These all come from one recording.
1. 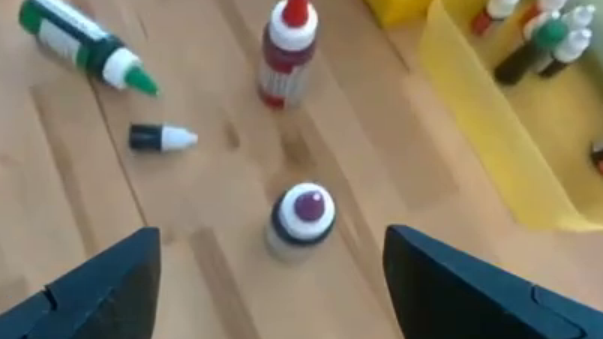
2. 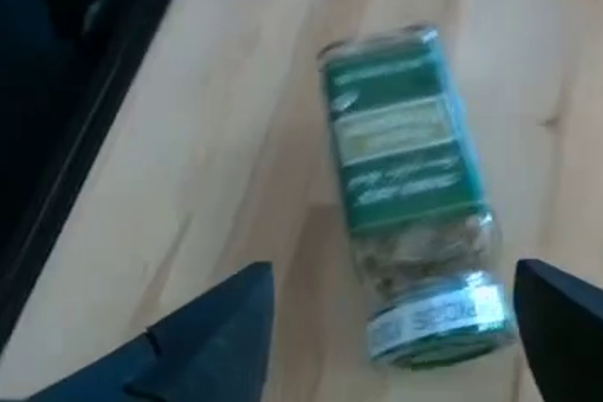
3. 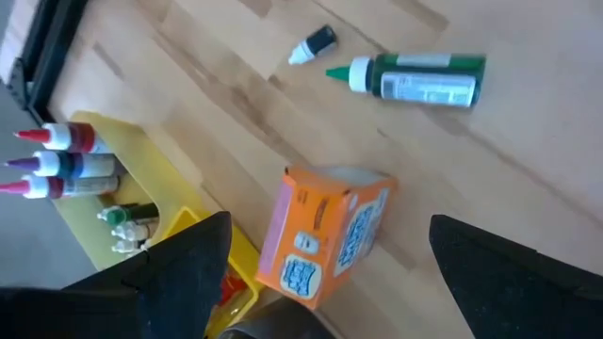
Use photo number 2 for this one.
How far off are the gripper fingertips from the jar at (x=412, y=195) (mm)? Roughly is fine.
Roughly 54 millimeters.
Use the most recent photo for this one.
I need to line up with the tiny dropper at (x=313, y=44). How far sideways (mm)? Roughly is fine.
That's 3 millimeters left.
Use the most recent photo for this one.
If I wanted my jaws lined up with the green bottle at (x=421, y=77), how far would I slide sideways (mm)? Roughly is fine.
Roughly 72 millimeters right.
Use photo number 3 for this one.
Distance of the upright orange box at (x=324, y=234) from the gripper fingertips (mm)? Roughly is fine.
approx 51 millimeters
